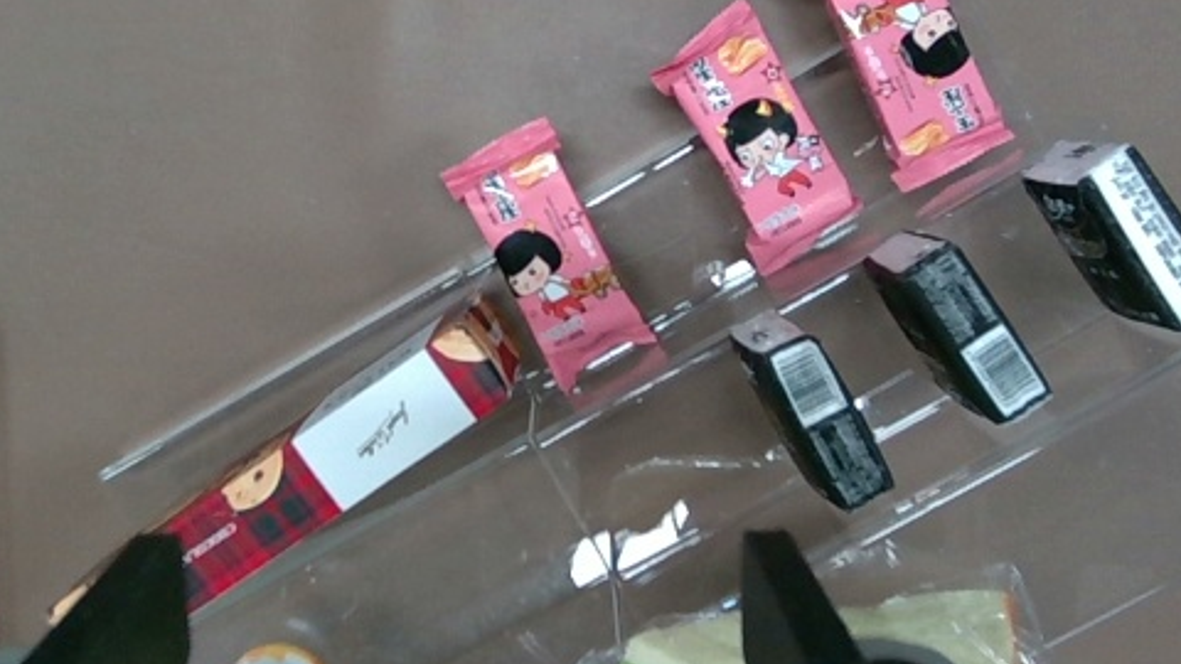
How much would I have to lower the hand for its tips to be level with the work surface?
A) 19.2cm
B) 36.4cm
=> B
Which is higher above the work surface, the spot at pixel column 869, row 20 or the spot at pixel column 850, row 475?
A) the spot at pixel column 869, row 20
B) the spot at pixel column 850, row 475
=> B
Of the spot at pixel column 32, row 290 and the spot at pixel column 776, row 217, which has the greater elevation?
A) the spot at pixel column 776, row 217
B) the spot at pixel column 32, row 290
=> A
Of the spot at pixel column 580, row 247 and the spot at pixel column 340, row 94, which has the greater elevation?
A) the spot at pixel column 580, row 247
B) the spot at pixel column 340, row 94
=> A
